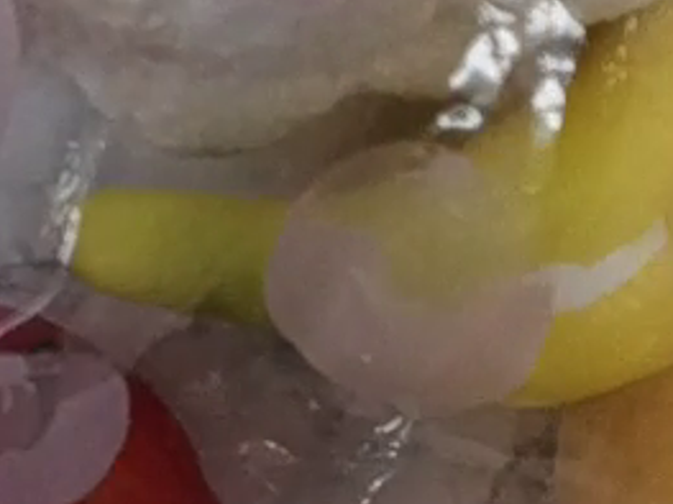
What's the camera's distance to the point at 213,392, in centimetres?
approximately 15 cm
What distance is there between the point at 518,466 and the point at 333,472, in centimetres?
approximately 3 cm
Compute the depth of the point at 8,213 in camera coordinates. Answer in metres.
approximately 0.15 m
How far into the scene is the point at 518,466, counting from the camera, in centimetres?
approximately 15 cm
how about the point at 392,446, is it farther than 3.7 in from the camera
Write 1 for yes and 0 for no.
1
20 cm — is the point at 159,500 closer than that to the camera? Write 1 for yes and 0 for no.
1
